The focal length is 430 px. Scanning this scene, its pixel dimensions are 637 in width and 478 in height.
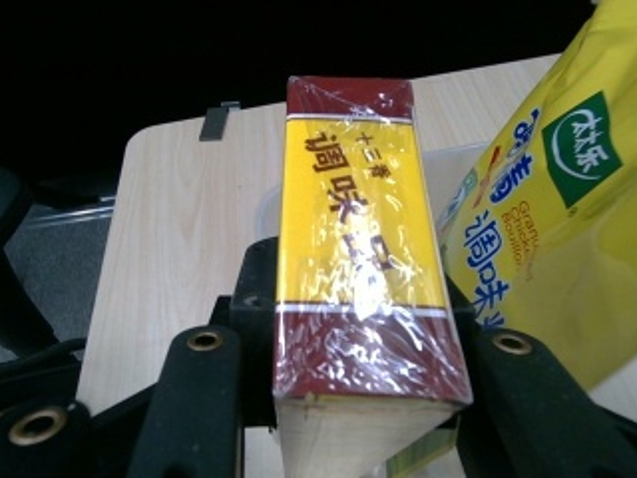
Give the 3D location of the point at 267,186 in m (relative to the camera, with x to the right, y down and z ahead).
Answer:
(-0.042, -0.044, 0.355)

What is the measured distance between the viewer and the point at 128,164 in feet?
1.268

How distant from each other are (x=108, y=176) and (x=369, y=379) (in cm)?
119.5

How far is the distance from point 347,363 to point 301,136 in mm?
48

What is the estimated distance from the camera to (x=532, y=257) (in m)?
0.137

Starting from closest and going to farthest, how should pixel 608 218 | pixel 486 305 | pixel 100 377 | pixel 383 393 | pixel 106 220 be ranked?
1. pixel 383 393
2. pixel 608 218
3. pixel 486 305
4. pixel 100 377
5. pixel 106 220

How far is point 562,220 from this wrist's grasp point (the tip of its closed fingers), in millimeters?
71

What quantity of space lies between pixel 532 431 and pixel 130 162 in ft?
1.308

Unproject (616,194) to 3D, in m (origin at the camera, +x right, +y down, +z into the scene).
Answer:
(0.076, -0.011, 0.115)

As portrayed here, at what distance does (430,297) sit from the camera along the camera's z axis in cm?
7.1

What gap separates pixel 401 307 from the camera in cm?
7.0

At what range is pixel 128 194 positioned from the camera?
364 millimetres

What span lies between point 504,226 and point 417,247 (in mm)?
89

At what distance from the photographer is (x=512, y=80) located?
403mm

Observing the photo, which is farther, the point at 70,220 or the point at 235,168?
the point at 70,220

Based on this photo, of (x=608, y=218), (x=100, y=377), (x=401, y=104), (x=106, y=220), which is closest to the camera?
(x=401, y=104)

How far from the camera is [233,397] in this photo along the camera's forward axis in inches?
2.35

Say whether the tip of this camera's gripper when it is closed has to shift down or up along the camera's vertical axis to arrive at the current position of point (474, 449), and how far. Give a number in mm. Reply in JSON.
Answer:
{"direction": "down", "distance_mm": 29}

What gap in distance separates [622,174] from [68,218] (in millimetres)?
1379

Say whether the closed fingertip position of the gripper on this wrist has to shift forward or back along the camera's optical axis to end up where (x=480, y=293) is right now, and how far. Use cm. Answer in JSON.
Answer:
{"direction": "forward", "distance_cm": 4.4}

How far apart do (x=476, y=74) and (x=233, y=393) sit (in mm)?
425

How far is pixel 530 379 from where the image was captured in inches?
2.61

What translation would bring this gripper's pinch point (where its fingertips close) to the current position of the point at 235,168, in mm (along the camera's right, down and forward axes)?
(-73, -68, 258)

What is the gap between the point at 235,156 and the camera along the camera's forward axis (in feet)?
1.245

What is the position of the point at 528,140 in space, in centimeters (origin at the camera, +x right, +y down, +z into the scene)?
(7.0, -3.3, 15.0)

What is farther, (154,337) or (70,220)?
(70,220)

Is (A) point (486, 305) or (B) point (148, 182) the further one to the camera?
(B) point (148, 182)
